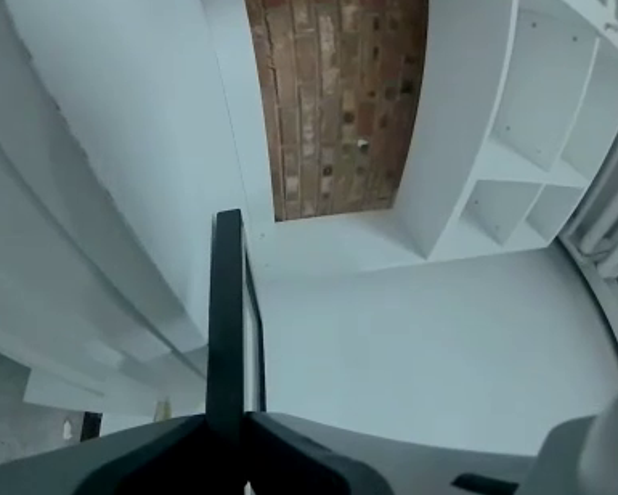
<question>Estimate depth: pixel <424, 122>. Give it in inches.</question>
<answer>25.8 inches.</answer>
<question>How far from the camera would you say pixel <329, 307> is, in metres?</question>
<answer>0.722 metres.</answer>
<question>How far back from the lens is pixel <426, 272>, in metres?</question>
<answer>0.795 metres.</answer>
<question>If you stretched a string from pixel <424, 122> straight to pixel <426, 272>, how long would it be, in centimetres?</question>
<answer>43.3 centimetres.</answer>
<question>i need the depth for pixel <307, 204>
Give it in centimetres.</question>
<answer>91.8 centimetres.</answer>
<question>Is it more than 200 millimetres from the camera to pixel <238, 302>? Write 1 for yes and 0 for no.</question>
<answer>0</answer>
